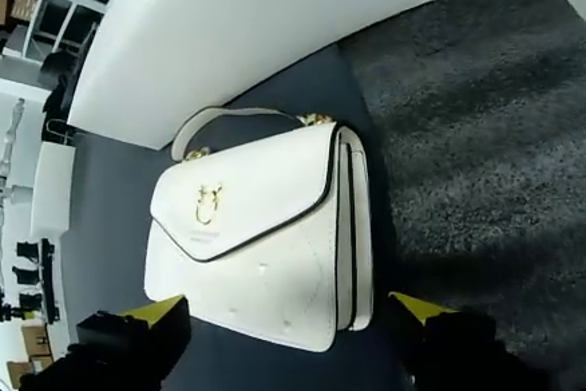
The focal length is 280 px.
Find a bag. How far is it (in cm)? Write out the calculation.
Location: (260, 244)
Edges: (258, 139), (258, 338)
Size in the image = 338 - 139 = 199 px
True size ≈ 12.2 cm
Distance = focal length * true size / size in the image = 280 * 12.2 / 199 = 17.2 cm
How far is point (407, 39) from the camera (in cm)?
18.5
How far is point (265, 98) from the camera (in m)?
0.264
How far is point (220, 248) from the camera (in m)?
0.177
